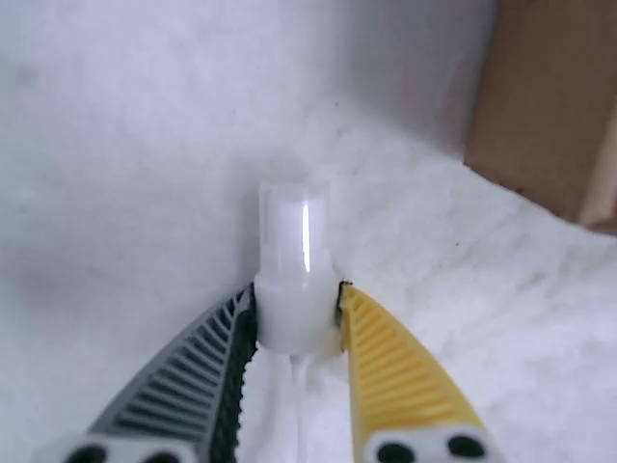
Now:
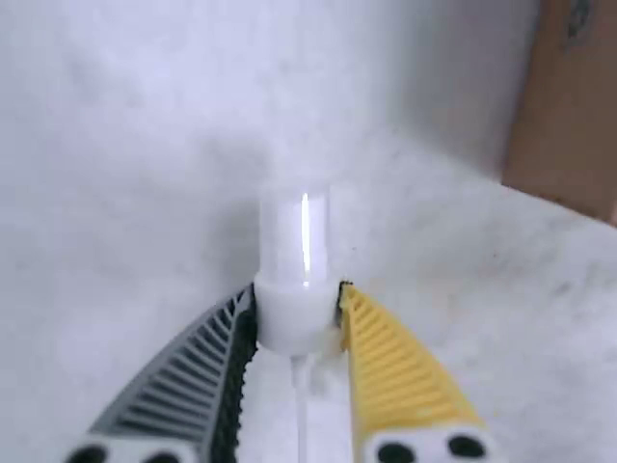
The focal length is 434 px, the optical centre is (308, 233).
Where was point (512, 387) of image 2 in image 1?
[474, 386]
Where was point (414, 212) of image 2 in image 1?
[362, 197]
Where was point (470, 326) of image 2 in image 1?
[429, 323]
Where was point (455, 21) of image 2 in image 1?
out of view
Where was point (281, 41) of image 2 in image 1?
out of view
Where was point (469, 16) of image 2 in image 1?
out of view
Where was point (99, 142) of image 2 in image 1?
out of view
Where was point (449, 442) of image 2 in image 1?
on the gripper
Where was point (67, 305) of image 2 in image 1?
out of view
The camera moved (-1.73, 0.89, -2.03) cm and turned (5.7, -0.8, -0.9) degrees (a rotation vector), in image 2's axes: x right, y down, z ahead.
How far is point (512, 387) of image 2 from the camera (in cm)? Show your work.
In image 1: (474, 386)
Lens distortion: small
Corrected for the turn = (474, 386) rotated by (-5.7, 0.8, 0.9) degrees = (485, 440)
Shift in y = 440 - 387 = 53 px
Pixels from centre = 440 - 233 = 207 px
Depth = (focal length · move down - pixels from centre · move ahead) / shift = (434 · 0.89 - 207 · (-2.03)) / 53 = (386.26 - (-420.21)) / 53 = 806.47 / 53 = 15.2 cm
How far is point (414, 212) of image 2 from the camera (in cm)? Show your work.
In image 1: (362, 197)
Lens distortion: small
Corrected for the turn = (362, 197) rotated by (-5.7, 0.8, 0.9) degrees = (368, 241)
Shift in x = 368 - 414 = -46 px
Pixels from centre = 368 - 308 = 60 px
Depth = (focal length · move right - pixels from centre · move ahead) / shift = (434 · (-1.73) - 60 · (-2.03)) / (-46) = (-750.82 - (-121.8)) / (-46) = -629.02 / (-46) = 13.7 cm
